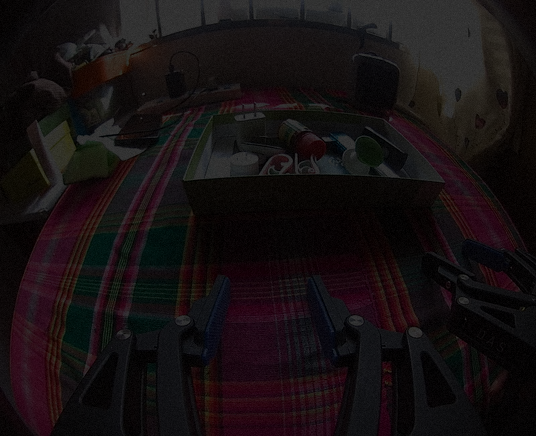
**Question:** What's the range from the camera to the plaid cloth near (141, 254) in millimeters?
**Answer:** About 141 mm.

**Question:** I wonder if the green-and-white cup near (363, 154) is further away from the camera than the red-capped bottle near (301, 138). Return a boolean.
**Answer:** False

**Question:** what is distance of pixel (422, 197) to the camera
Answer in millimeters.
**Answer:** About 159 mm.

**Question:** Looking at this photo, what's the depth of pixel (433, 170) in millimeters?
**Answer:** About 158 mm.

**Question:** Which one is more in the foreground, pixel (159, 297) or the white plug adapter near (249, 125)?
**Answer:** Pixel (159, 297).

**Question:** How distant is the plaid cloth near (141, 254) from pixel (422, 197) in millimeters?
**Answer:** About 258 mm.

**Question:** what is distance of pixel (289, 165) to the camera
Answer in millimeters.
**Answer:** About 175 mm.

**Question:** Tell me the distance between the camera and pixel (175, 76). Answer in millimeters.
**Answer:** About 343 mm.

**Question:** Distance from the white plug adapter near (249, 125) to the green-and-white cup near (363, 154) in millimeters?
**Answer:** About 121 mm.

